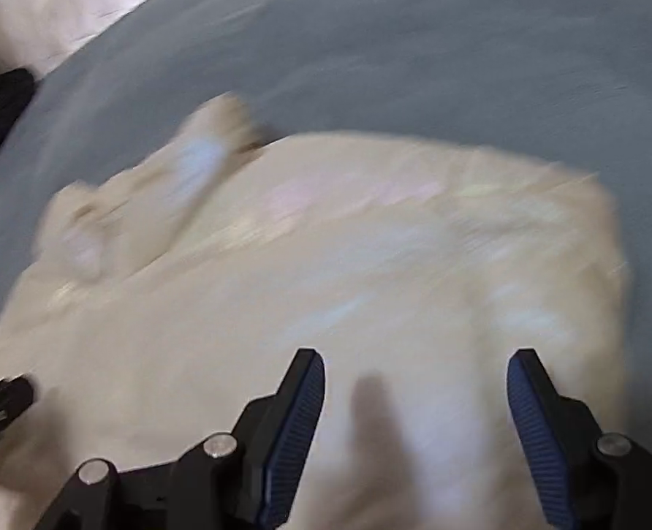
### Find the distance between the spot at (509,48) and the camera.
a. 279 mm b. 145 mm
a

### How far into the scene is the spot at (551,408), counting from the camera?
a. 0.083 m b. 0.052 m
a

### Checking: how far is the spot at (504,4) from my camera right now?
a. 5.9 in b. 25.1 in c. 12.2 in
c

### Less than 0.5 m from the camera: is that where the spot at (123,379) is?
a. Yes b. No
a

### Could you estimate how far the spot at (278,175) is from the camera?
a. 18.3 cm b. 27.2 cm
b

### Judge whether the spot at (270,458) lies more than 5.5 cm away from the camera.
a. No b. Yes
b

